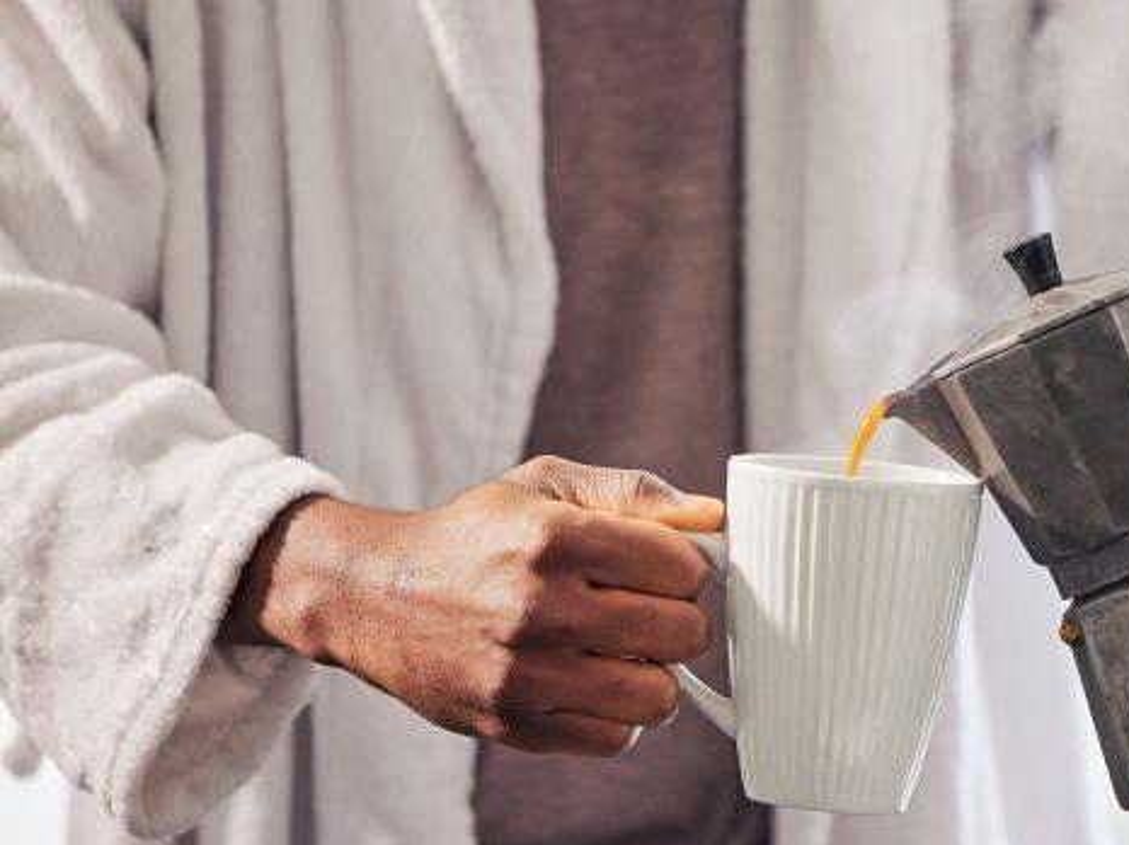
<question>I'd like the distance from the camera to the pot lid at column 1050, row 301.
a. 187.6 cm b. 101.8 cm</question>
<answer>b</answer>
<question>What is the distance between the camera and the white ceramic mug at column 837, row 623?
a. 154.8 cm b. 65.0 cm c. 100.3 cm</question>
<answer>c</answer>
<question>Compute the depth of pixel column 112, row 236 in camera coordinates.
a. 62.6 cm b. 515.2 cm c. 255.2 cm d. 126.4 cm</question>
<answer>d</answer>
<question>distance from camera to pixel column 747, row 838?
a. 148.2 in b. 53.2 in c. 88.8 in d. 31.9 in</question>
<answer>b</answer>
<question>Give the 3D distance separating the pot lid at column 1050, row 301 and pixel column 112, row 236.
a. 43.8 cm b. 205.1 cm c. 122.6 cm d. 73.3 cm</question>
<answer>a</answer>
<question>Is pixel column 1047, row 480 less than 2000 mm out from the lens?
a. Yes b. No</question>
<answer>a</answer>
